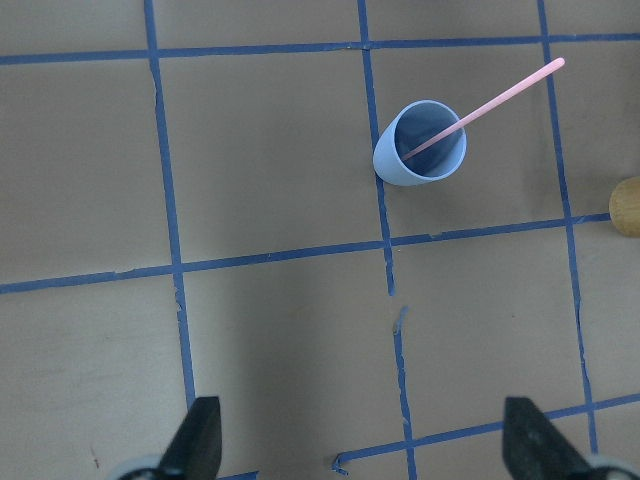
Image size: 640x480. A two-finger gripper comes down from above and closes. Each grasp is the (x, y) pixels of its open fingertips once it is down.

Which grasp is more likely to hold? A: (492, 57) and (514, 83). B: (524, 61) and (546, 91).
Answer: B

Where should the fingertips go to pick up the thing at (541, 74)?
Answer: [[507, 63], [535, 109]]

